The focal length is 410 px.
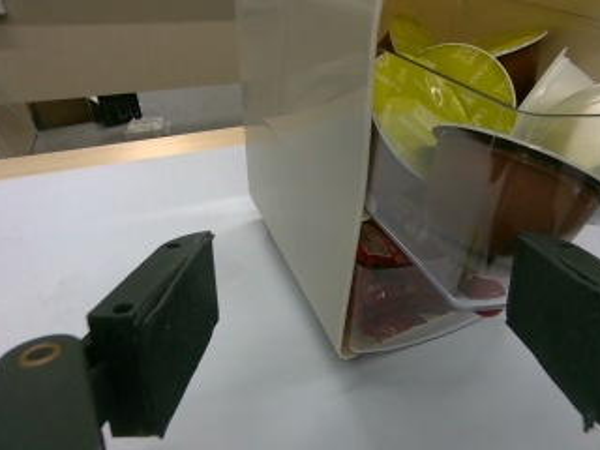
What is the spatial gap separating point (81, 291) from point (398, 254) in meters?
0.20

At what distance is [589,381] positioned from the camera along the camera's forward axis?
0.07m

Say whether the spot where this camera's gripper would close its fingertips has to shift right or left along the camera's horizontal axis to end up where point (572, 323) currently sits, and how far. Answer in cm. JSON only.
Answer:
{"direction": "right", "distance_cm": 3.3}

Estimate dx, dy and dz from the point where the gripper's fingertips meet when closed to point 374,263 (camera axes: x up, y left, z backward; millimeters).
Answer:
(-8, -13, -54)

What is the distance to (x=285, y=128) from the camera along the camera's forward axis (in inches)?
7.93

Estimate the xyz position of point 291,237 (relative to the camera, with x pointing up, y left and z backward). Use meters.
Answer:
(-0.007, 0.004, -0.235)

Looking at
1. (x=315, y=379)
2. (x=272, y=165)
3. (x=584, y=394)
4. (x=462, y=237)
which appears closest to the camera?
(x=584, y=394)

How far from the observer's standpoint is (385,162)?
0.13m

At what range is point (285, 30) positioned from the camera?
0.566 feet

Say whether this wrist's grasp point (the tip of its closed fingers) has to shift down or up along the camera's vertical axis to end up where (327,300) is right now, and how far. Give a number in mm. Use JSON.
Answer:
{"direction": "down", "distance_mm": 30}

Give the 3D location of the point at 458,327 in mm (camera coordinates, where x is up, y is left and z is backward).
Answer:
(-55, -85, -213)

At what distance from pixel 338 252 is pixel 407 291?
0.130 ft

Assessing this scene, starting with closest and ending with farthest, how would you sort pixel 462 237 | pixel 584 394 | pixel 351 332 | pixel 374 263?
1. pixel 584 394
2. pixel 462 237
3. pixel 374 263
4. pixel 351 332

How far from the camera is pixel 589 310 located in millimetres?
68

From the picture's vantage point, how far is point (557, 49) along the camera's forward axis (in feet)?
0.59

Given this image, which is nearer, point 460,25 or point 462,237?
point 462,237

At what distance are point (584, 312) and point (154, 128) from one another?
205.8cm

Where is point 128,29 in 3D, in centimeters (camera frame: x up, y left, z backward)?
(65.7, 57.2, -140.3)

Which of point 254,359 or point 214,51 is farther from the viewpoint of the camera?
point 214,51

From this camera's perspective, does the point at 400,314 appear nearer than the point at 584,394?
No

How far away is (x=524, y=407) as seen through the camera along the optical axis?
0.20m

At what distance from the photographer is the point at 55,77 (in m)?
1.43

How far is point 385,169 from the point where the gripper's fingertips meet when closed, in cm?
3.5

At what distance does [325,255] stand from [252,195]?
0.432 ft

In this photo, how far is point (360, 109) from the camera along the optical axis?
0.398 ft

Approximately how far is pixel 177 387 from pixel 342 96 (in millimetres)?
101

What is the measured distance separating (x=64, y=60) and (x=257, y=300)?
1.50 metres
